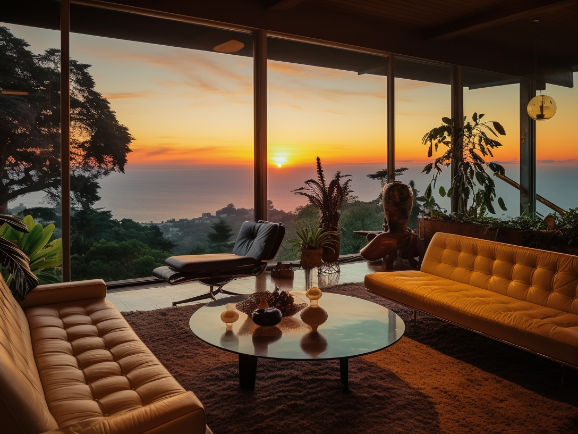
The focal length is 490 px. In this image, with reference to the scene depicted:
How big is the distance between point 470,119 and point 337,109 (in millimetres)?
2144

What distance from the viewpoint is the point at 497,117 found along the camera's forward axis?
686 cm

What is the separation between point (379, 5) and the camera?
627 cm

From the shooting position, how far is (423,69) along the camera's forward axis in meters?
7.53

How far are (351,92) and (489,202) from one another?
8.31 ft

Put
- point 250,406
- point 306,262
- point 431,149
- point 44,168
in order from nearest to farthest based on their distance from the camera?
1. point 250,406
2. point 44,168
3. point 306,262
4. point 431,149

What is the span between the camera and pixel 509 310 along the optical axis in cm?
310

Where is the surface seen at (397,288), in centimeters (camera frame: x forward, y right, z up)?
(384, 85, -56)

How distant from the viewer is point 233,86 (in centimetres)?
620

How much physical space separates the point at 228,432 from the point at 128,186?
12.6 ft

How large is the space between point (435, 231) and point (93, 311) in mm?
4608

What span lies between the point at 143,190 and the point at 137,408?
14.6 ft

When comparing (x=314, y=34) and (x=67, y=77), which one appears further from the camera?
(x=314, y=34)

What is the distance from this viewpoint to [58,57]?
5.12 metres

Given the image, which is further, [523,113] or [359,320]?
[523,113]

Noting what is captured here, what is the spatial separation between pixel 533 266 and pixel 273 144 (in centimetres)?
385

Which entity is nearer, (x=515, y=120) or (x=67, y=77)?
(x=67, y=77)

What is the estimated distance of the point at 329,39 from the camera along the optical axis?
661cm

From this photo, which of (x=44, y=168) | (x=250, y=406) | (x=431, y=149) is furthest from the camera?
(x=431, y=149)

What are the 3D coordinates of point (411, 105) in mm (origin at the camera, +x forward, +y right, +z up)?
(7459, 1873, 1709)

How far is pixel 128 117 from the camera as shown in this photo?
219 inches

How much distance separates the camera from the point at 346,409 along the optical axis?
8.46 ft

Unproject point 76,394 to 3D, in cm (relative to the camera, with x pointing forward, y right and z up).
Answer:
(195, -82, -68)
